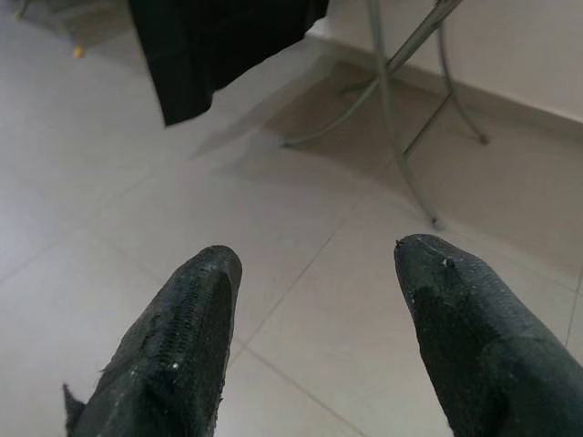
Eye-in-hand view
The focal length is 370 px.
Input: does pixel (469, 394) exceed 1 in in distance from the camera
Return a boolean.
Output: True
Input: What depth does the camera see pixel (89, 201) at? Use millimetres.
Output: 1013
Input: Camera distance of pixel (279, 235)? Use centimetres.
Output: 96
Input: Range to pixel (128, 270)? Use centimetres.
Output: 89
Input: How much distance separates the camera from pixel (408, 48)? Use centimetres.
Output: 79
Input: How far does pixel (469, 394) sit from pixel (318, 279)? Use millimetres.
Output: 843
